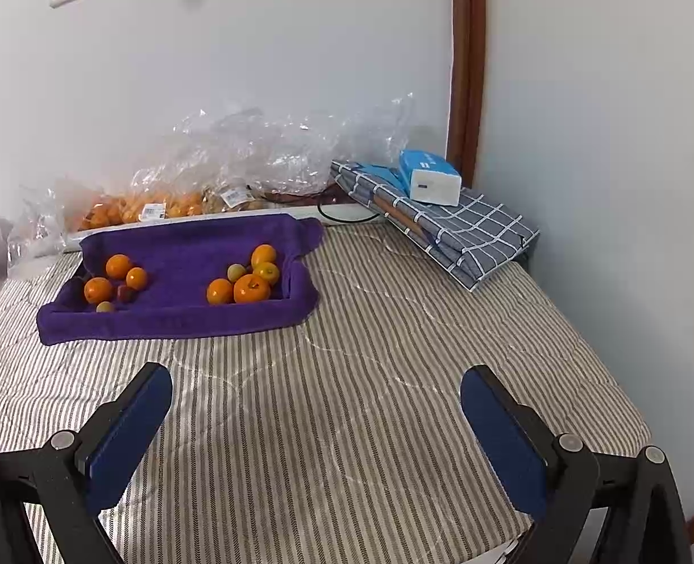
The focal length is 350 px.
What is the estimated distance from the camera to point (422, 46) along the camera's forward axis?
0.603m

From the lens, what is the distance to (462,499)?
0.799 feet

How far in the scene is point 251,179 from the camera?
1.909 ft

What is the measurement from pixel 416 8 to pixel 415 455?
2.501 feet

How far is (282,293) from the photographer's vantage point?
0.424m

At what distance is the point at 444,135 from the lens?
737mm

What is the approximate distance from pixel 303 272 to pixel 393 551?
1.057ft

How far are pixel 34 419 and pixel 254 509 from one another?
0.271 meters

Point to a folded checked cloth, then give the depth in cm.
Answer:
(458, 233), 48.4 cm

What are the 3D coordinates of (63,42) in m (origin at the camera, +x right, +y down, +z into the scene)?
(-0.538, -0.463, 0.385)

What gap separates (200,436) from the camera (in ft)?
0.916

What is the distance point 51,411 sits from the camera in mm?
262

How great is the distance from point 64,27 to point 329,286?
717mm

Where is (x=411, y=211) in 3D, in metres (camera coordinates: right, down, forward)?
(0.093, -0.099, 0.488)

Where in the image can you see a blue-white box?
(429, 179)

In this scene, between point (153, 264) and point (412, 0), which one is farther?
point (412, 0)

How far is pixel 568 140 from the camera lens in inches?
17.61

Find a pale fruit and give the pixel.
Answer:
[236, 272]

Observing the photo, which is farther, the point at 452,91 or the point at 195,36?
the point at 452,91

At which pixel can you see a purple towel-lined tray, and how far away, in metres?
(191, 244), 0.511 metres

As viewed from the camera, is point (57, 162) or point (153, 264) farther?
point (57, 162)
